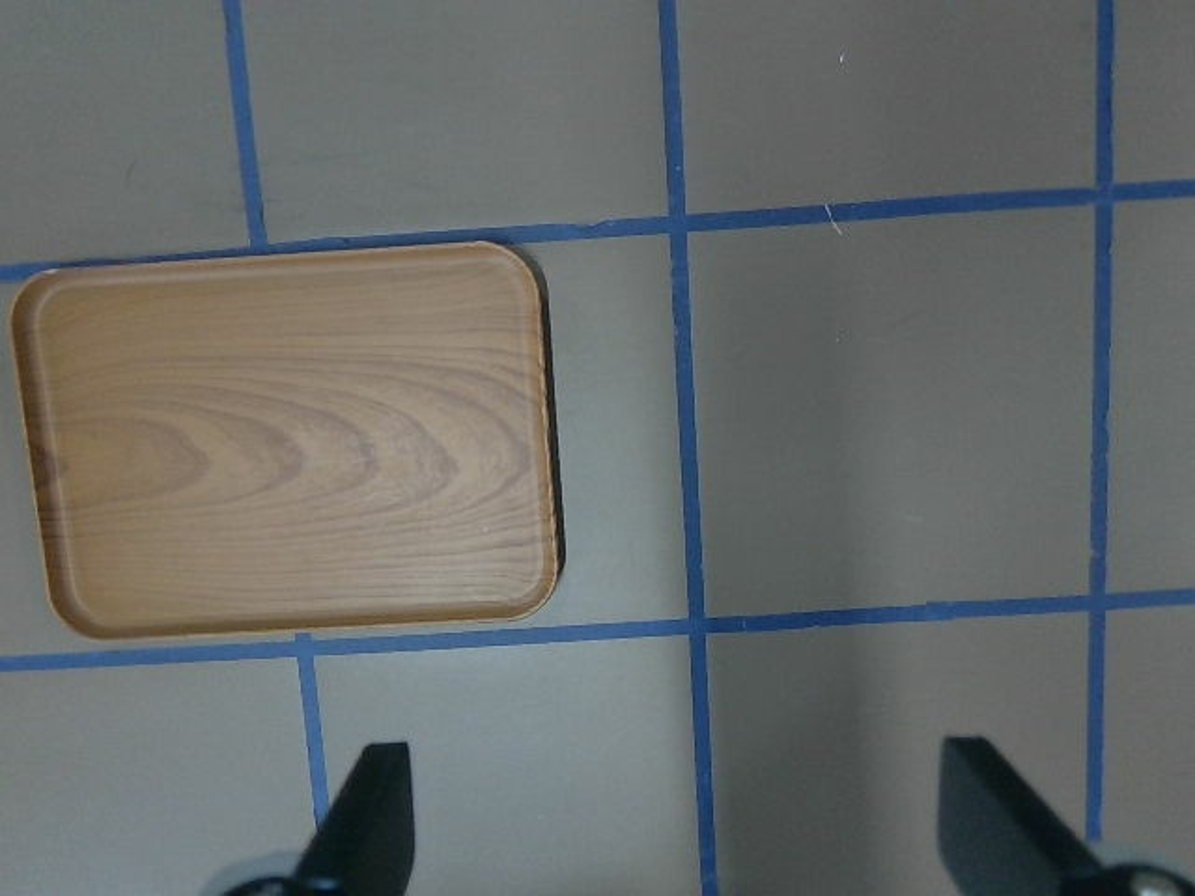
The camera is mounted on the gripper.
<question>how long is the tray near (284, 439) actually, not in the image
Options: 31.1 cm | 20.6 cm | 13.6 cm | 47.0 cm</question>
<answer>31.1 cm</answer>
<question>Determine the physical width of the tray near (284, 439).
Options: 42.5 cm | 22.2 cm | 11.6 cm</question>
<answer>22.2 cm</answer>
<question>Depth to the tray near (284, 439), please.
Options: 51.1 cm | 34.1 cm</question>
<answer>51.1 cm</answer>
